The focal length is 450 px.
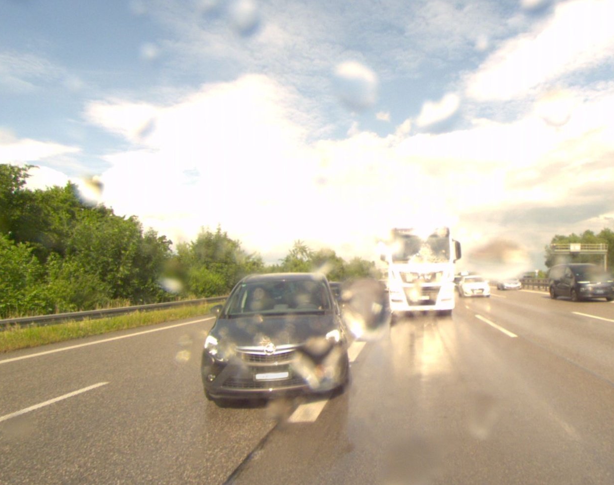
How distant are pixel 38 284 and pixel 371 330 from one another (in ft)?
39.6

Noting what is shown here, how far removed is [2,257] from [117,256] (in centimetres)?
699

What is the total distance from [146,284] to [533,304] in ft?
65.5

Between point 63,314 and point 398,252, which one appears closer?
point 398,252

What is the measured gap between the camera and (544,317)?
556 inches

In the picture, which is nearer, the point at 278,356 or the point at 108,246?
the point at 278,356

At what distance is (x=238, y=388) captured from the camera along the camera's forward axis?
4960 mm

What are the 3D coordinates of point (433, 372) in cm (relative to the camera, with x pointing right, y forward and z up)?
(218, 721, -219)

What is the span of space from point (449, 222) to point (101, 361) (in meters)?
13.4

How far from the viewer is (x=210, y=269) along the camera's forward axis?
3498 cm

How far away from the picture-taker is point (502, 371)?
6.79 meters

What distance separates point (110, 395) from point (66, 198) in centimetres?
2740

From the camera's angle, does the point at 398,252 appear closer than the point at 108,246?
Yes

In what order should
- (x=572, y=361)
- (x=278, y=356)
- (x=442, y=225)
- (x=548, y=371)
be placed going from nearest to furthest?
(x=278, y=356) → (x=548, y=371) → (x=572, y=361) → (x=442, y=225)

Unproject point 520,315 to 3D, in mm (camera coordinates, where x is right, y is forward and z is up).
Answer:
(8187, 15624, -2701)

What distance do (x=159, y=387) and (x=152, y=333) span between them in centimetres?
924

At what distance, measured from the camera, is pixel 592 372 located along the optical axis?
248 inches

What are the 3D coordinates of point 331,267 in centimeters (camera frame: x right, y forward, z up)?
(521, 8041, -453)

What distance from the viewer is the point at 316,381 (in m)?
5.14

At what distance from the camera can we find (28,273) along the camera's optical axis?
2091 cm

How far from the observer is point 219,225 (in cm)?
3758

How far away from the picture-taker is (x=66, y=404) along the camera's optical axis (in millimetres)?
7212

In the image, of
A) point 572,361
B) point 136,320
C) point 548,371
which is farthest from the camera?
point 136,320
